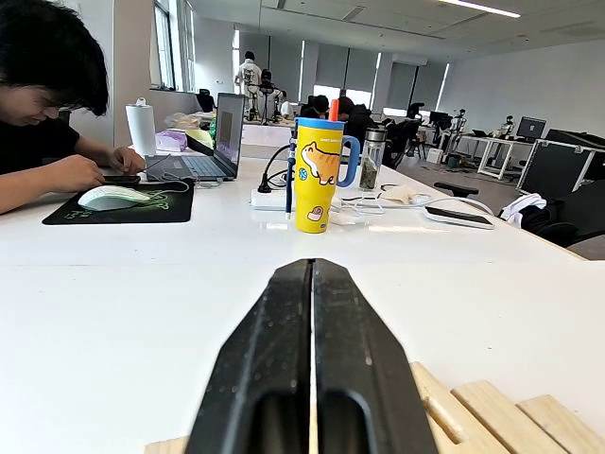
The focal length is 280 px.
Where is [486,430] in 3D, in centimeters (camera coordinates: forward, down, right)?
(20.7, 13.2, 12.8)

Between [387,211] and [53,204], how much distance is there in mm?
734

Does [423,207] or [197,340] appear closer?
[197,340]

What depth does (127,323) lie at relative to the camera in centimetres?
29.8

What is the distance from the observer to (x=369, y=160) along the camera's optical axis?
888mm

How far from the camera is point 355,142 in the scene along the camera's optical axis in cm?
56.0

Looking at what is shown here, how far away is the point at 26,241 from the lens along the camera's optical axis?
431 mm

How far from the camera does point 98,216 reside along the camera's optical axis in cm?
54.0

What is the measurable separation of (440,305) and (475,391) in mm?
151

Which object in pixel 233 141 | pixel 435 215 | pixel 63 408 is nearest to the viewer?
pixel 63 408

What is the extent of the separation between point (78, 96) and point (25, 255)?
42.6 cm

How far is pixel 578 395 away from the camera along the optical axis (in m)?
0.27

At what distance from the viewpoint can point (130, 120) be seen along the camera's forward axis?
1020 millimetres

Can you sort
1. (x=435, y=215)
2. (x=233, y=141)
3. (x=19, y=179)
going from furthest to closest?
(x=233, y=141) > (x=435, y=215) > (x=19, y=179)

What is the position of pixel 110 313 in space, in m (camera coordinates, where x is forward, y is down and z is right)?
(0.311, 0.071, -0.215)

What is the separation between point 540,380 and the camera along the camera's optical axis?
283 mm

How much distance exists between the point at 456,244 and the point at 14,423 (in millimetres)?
650

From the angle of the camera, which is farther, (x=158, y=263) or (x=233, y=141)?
(x=233, y=141)

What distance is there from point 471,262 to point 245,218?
17.47 inches

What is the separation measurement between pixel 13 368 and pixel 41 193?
1.483 ft

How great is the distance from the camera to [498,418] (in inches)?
8.72

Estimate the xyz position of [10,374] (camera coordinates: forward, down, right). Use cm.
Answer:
(23.2, 10.5, -24.7)
